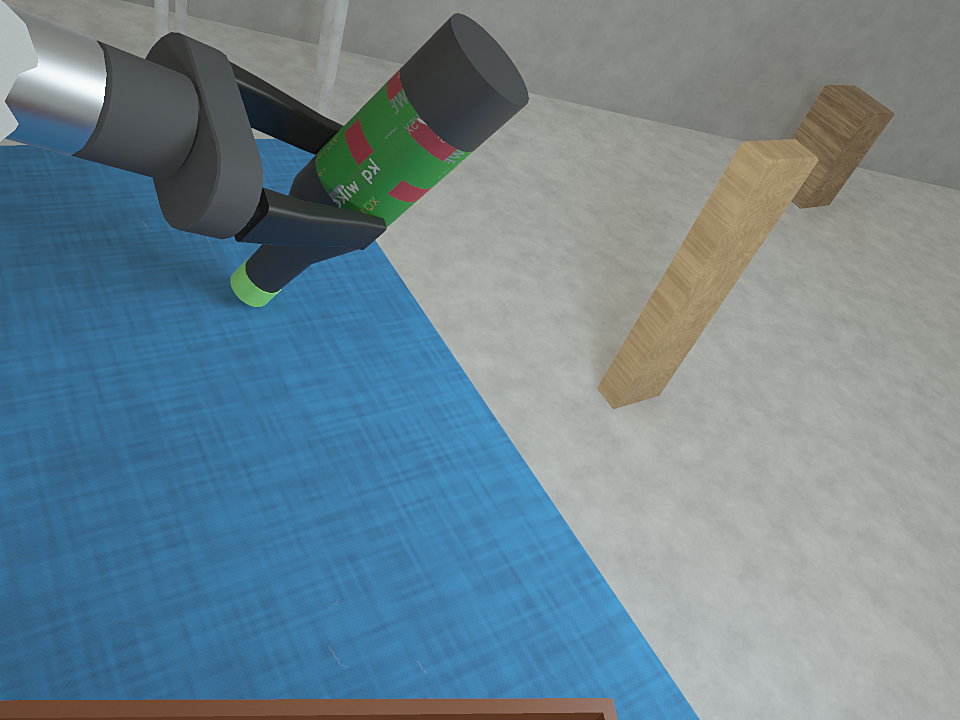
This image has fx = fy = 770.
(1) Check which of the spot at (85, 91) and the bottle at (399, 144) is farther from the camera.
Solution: The bottle at (399, 144)
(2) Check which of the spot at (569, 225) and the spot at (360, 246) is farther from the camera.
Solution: The spot at (569, 225)
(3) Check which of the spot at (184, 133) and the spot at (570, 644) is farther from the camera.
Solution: The spot at (570, 644)
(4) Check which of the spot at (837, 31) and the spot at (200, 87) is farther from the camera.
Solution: The spot at (837, 31)
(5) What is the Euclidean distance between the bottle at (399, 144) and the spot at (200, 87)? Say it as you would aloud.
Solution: Ten centimetres
